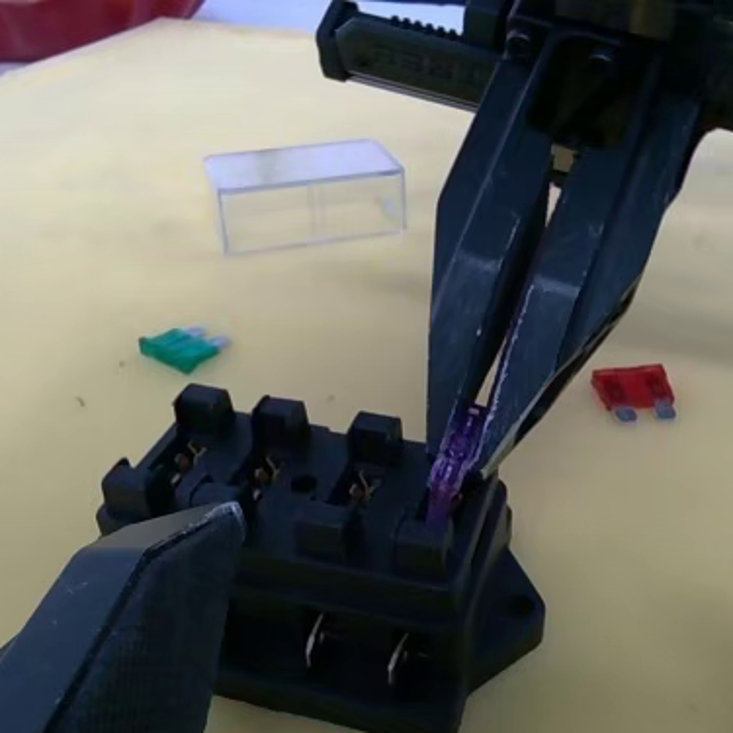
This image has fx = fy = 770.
In this image, which is closer: the red fuse located at x=632, y=388 or the black fuse box?
The black fuse box
the red fuse located at x=632, y=388, width
~2.1 cm
Give me the range from the camera to the green fuse located at x=176, y=348.
~22.4 cm
